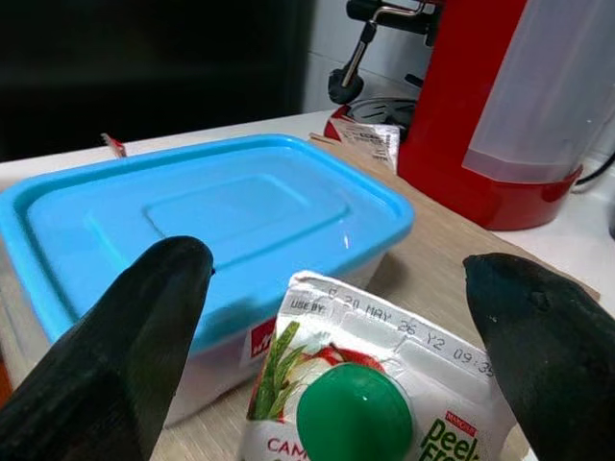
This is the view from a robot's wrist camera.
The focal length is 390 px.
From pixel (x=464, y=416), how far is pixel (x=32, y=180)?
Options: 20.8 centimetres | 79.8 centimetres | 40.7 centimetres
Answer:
20.8 centimetres
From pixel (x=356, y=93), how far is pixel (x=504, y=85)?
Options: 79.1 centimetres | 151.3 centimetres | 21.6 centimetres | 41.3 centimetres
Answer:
21.6 centimetres
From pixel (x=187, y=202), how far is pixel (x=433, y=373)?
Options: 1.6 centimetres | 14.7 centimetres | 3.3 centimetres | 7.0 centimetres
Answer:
14.7 centimetres
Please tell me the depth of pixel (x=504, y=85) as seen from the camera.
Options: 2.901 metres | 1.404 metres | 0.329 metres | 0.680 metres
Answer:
0.329 metres
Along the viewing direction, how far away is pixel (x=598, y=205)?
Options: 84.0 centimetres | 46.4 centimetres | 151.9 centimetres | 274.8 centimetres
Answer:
46.4 centimetres
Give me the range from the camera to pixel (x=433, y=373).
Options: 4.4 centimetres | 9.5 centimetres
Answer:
9.5 centimetres
